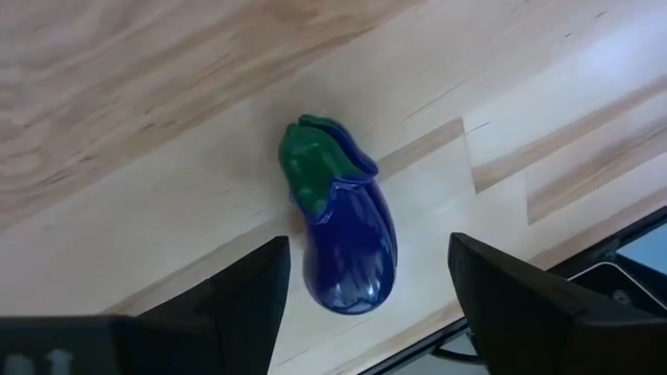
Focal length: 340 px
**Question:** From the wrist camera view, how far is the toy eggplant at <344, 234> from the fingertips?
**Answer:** 1.0 centimeters.

